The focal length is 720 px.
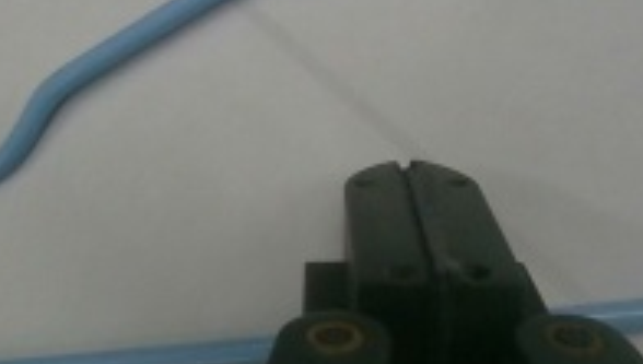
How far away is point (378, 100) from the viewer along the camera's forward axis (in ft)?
0.394

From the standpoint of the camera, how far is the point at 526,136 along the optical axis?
0.372 ft

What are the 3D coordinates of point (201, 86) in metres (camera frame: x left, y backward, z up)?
(0.021, -0.128, 0.017)

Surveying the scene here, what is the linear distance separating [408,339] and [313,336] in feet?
0.034

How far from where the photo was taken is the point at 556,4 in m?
0.118

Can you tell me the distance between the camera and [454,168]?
0.376ft

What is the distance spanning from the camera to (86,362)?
119 mm

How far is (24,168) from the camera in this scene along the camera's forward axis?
13.1cm

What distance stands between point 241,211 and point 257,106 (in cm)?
1.9

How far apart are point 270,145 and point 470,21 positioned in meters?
0.040

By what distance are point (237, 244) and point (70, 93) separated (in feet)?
0.145

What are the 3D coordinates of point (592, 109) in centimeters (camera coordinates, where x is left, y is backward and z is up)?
(-4.3, -11.2, 1.1)

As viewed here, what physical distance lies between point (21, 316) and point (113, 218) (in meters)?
0.023

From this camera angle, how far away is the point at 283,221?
11.8 centimetres

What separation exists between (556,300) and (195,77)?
7.2 cm

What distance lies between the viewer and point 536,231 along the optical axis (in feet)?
0.359

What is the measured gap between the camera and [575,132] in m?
0.112

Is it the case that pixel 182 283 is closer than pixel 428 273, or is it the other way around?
pixel 428 273

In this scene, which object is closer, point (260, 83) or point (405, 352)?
point (405, 352)

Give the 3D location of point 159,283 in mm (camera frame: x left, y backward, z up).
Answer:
(27, -120, -17)

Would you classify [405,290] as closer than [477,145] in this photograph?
Yes
